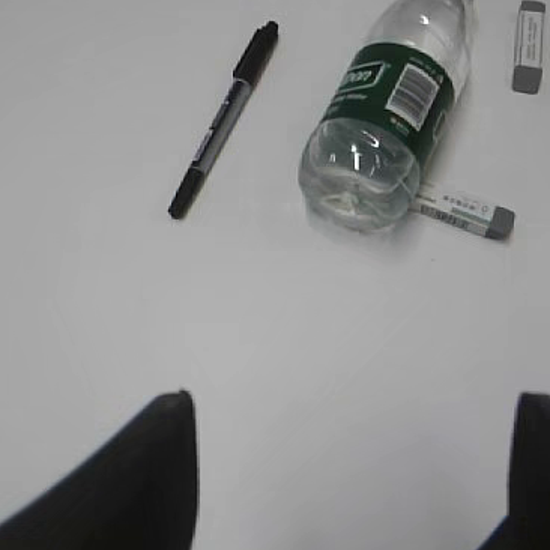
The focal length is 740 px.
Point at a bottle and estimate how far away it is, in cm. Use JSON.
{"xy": [370, 148], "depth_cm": 34.5}
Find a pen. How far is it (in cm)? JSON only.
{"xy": [247, 72], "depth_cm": 42.0}
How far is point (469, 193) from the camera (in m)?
0.395
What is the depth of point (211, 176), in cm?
39.6
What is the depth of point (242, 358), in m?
0.347
